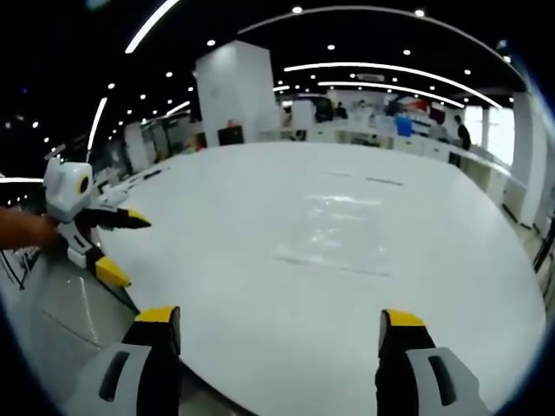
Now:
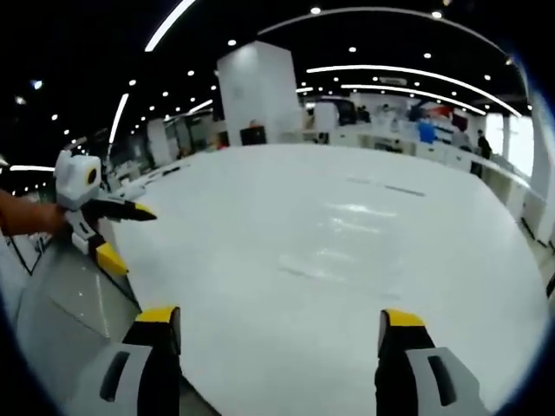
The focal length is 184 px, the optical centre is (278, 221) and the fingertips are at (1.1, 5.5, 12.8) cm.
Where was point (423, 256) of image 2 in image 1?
[407, 241]
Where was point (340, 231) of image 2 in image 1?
[326, 221]
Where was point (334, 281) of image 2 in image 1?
[326, 268]
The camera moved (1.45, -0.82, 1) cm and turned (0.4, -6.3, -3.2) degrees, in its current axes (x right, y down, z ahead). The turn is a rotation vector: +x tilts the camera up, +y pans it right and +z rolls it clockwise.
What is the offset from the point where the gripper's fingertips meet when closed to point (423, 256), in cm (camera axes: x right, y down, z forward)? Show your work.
Same point in image 1: (407, 241)
Lens distortion: too large to triangulate
Depth ≈ 22.0 cm
Right of the camera ≈ 22.9 cm
Down from the camera ≈ 5.5 cm
Offset = (right, down, depth) - fingertips = (22.9, 5.5, 22.0) - (1.1, 5.5, 12.8) = (21.8, 0.0, 9.2) cm
Between the fingers? no
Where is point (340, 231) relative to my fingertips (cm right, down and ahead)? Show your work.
Same point in image 1: (326, 221)
Lens distortion: small
With the camera's turn undone = (326, 221) rotated by (-0.4, 6.3, 3.2) degrees = (348, 226)
Disparity in x = 348 - 340 = 8 px, too small to triangulate
Depth ≈ 30.5 cm
Right of the camera ≈ 10.7 cm
Down from the camera ≈ 1.9 cm
Offset = (right, down, depth) - fingertips = (10.7, 1.9, 30.5) - (1.1, 5.5, 12.8) = (9.6, -3.6, 17.7) cm
Between the fingers? no
